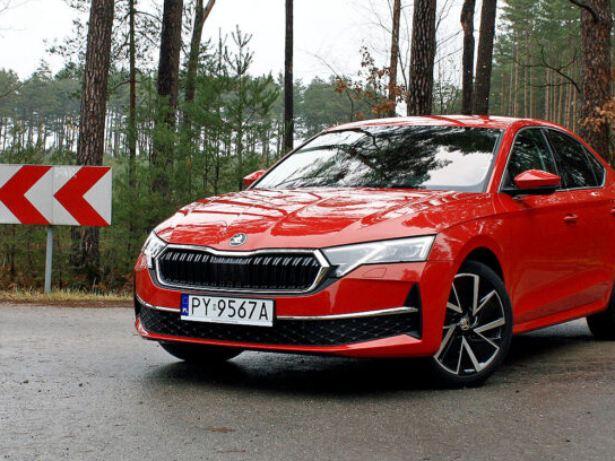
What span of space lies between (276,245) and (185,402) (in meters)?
1.02

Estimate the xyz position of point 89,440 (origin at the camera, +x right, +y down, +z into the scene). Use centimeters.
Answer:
(-101, 97, 445)

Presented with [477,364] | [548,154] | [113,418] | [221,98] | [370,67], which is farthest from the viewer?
[370,67]

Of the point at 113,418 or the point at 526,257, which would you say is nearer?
the point at 113,418

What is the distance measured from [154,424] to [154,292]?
4.24 ft

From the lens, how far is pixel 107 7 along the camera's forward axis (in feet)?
58.3

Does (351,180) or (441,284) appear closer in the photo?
(441,284)

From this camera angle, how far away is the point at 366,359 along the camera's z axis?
279 inches

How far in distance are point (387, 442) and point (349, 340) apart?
0.94m

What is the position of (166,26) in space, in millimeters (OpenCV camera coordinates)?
(-3266, -4722, 22577)

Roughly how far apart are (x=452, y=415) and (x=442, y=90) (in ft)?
100

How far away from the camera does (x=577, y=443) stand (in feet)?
15.4

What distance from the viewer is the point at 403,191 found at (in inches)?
252

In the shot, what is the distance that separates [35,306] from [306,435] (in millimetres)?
6407

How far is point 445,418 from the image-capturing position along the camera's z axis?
16.8 ft

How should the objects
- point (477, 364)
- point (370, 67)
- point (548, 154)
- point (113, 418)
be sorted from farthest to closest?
point (370, 67) > point (548, 154) > point (477, 364) > point (113, 418)

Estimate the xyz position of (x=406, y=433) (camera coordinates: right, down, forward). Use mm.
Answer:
(481, 991, 4769)

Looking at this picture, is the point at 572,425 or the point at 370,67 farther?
the point at 370,67

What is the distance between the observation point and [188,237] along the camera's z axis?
5882 millimetres

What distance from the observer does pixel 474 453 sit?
174 inches

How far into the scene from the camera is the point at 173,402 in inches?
210

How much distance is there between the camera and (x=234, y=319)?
556cm

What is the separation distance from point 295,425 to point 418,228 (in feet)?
4.75
